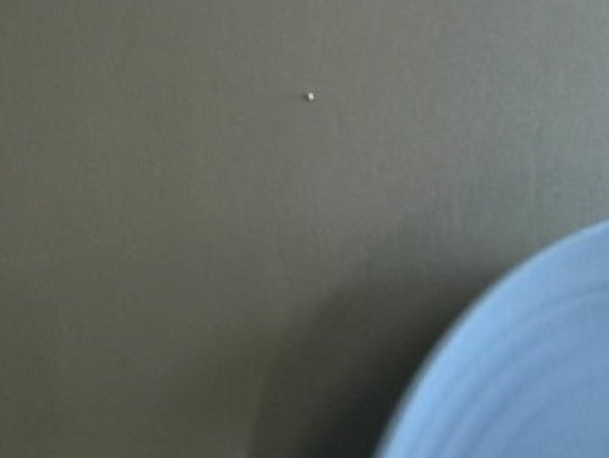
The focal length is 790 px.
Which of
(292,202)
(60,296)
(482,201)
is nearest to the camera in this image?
(60,296)

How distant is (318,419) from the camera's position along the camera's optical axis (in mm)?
211

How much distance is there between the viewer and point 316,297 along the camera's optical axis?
0.699 ft

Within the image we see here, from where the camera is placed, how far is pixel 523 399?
0.734ft

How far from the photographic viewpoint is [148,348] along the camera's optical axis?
0.20m

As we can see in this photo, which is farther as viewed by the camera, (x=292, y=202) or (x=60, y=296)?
(x=292, y=202)

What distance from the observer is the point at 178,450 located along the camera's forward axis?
0.20 meters

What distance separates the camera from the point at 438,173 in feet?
0.75

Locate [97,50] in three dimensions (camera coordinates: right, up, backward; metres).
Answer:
(-0.052, 0.045, -0.198)

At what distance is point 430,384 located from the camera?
19.3 cm

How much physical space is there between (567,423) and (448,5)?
0.13 m

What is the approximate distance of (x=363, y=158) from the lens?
0.22 meters

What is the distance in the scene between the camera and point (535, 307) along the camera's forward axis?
0.22m

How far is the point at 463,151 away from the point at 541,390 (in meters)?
0.07

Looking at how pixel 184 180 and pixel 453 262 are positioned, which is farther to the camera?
pixel 453 262

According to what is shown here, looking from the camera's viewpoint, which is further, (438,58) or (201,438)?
(438,58)

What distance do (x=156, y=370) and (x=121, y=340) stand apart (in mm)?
12

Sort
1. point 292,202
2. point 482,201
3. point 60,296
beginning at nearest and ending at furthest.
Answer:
point 60,296, point 292,202, point 482,201

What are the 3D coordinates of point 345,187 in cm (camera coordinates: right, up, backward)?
(1.1, 1.2, -21.8)

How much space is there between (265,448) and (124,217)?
6.9cm

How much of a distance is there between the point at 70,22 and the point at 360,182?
0.09 metres

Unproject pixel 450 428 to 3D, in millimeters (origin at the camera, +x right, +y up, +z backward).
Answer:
(38, -52, -210)

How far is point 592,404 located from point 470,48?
0.366 feet
